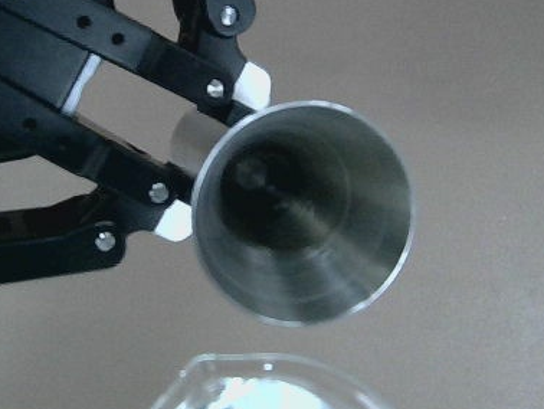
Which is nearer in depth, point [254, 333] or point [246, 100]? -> Point [246, 100].
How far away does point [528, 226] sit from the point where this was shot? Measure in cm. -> 38.8 centimeters.
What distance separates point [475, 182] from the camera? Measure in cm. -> 38.2 centimeters.
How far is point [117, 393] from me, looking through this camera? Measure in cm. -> 38.8 centimeters.
